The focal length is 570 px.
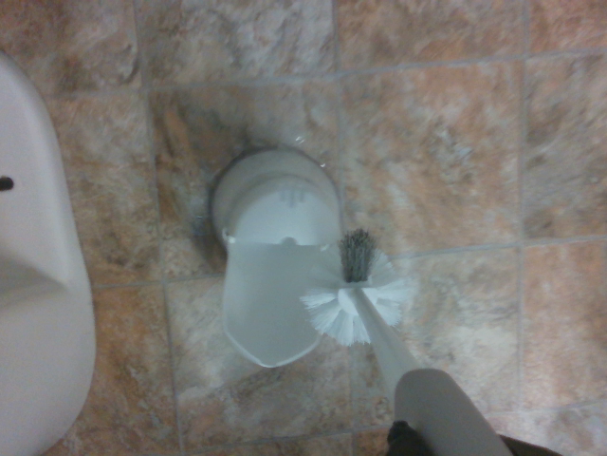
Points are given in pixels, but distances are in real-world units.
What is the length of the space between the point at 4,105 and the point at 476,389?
1.857ft

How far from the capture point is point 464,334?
0.653m

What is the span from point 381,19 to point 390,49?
3.2 centimetres

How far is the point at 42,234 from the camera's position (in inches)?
21.02

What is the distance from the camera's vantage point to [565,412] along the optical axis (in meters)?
0.667

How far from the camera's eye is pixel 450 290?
25.40 inches

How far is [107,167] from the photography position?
598 millimetres

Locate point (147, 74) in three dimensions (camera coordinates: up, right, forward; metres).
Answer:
(0.149, -0.161, 0.589)

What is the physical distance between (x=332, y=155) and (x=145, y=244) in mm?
220

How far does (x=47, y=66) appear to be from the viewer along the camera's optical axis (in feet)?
1.888

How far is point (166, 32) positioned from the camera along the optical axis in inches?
23.03

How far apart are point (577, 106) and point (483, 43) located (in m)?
0.123

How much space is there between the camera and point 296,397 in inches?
25.88

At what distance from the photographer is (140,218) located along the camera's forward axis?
610mm

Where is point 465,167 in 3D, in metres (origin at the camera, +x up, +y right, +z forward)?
(0.058, 0.173, 0.625)

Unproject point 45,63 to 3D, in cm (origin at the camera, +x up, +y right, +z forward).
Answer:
(15.6, -25.6, 57.5)

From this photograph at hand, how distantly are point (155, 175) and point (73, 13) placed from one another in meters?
0.174

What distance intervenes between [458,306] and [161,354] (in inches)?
13.14
